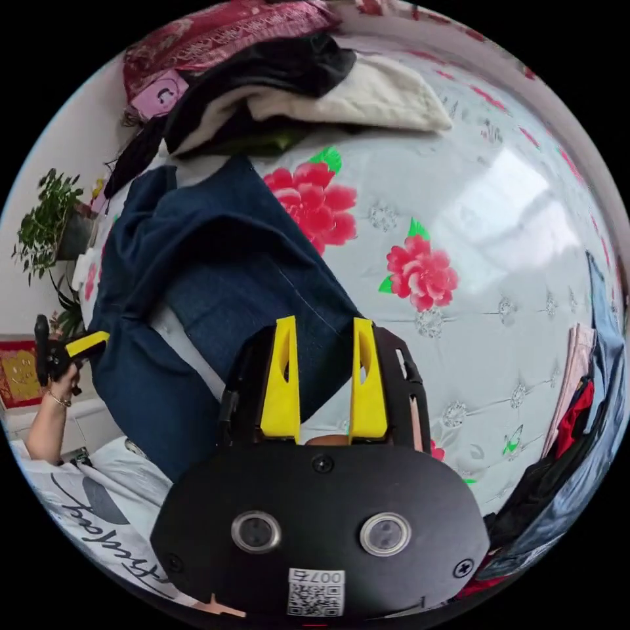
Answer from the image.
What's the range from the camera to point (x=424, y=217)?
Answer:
Around 0.164m.
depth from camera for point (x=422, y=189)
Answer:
Around 0.163m.
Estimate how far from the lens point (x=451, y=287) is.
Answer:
Around 0.161m.
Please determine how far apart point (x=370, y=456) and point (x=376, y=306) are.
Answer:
Around 0.148m.
